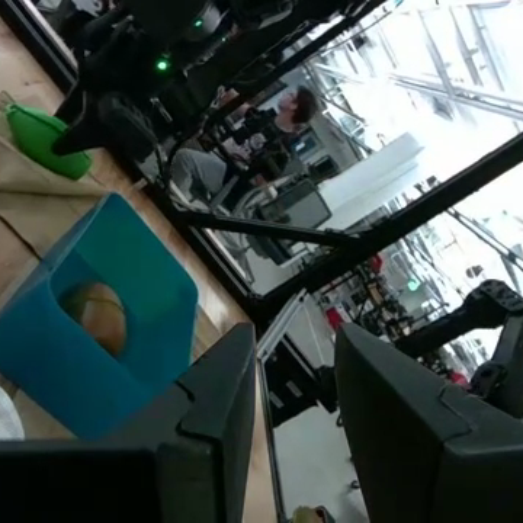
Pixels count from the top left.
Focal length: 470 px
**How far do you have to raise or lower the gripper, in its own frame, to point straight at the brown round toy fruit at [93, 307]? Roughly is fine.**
down by 3 inches

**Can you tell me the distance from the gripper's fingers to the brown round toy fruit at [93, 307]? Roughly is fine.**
approx. 10 inches

